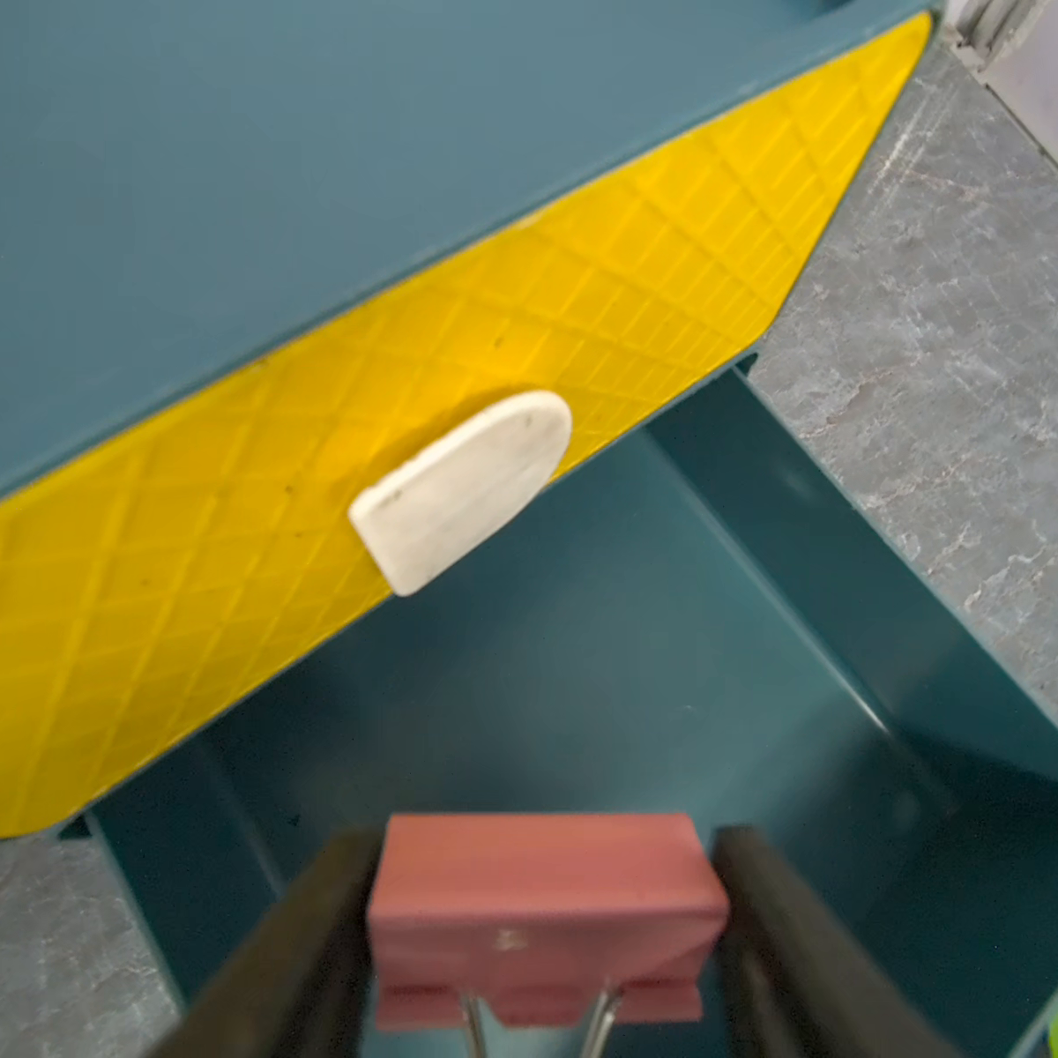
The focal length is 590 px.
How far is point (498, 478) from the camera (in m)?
0.096
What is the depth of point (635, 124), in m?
0.076
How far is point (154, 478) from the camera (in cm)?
6.2
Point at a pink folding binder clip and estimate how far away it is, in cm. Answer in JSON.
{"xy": [541, 916], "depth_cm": 7.4}
